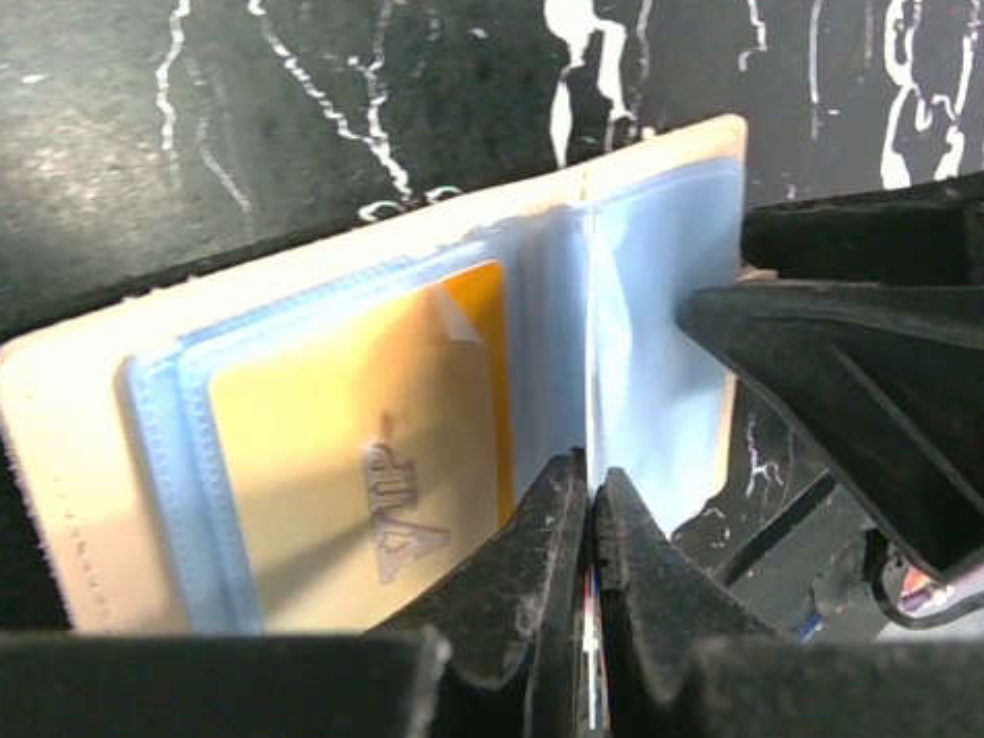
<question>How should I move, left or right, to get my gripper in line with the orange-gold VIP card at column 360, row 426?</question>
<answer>Left</answer>
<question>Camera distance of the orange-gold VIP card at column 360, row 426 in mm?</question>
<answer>145mm</answer>
